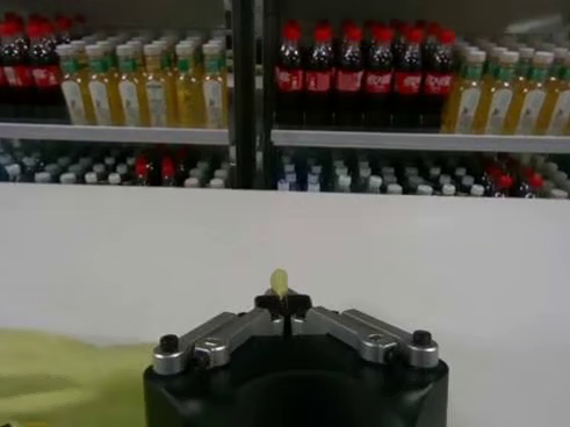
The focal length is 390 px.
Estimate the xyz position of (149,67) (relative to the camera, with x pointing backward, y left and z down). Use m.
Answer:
(-0.938, 0.335, -0.358)

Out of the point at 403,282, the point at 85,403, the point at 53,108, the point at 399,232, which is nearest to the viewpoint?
the point at 85,403

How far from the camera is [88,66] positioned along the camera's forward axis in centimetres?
97.4

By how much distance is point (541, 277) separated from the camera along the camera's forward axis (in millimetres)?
361

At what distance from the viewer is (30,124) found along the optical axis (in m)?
0.98

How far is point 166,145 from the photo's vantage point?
1.17 metres

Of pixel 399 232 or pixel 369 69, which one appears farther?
pixel 369 69

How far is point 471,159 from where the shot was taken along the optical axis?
3.864 feet

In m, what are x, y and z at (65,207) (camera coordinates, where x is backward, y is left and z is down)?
(-0.449, 0.262, -0.008)

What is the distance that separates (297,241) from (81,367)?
225 mm

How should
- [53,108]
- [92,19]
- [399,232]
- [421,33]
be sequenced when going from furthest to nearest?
[92,19]
[53,108]
[421,33]
[399,232]

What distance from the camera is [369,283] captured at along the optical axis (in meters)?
0.35

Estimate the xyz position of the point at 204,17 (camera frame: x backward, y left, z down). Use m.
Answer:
(-1.152, 0.242, -0.588)

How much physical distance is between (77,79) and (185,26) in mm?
388

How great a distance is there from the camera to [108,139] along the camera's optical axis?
3.250 feet

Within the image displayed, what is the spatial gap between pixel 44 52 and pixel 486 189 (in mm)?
1195

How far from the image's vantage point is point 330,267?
36.4 cm

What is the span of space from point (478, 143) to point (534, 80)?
18.1 cm

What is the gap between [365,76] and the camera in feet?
3.09

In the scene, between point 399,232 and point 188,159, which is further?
point 188,159

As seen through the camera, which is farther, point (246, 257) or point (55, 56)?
point (55, 56)

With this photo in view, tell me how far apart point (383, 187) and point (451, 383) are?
34.57 inches

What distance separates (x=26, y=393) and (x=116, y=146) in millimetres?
1135
